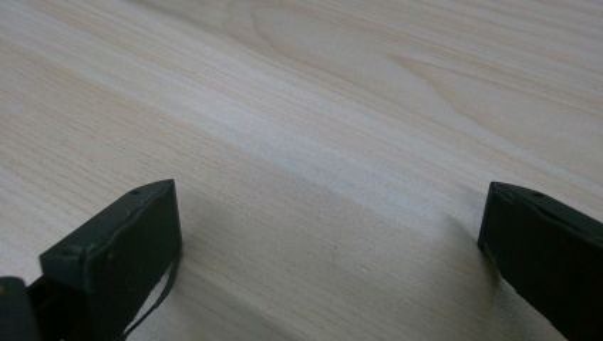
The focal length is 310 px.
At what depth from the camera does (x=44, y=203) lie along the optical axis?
103mm

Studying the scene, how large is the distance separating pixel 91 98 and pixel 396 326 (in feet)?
0.453

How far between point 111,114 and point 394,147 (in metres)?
0.110

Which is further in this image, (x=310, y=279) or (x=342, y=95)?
(x=342, y=95)

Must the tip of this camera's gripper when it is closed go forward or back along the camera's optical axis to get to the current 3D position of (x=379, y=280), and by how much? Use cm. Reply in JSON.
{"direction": "back", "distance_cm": 2.0}

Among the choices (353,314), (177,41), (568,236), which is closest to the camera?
(568,236)

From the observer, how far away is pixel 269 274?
0.305 feet

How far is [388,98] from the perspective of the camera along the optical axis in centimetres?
12.4

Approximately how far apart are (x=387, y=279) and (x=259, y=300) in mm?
39

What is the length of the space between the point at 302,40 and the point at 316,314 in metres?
0.112

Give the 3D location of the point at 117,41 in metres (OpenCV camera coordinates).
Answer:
(-0.083, -0.059, 0.138)

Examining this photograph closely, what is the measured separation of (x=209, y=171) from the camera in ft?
0.358

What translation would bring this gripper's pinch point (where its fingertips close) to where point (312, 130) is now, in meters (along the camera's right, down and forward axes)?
(-0.005, -0.024, 0.004)

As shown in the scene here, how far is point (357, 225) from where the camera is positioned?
100 mm

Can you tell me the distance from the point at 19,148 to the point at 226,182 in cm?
8.0

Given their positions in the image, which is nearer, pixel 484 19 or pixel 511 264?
pixel 511 264

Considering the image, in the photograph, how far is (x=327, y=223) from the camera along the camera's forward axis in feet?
0.329

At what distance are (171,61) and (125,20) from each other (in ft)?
0.125

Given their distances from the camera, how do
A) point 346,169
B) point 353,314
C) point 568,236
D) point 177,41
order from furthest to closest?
point 177,41 → point 346,169 → point 353,314 → point 568,236

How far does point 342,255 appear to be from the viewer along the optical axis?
0.096 metres

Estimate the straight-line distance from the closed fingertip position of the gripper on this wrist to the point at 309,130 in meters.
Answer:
0.025

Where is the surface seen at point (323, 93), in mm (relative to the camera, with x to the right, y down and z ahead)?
(9, -32, 125)

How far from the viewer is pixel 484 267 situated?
9.4 cm

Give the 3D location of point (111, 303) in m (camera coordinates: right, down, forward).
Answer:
(-0.036, 0.025, 0.059)

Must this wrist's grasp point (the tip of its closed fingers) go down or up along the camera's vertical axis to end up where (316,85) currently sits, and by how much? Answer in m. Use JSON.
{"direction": "up", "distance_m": 0.043}

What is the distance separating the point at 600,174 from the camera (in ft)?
0.356
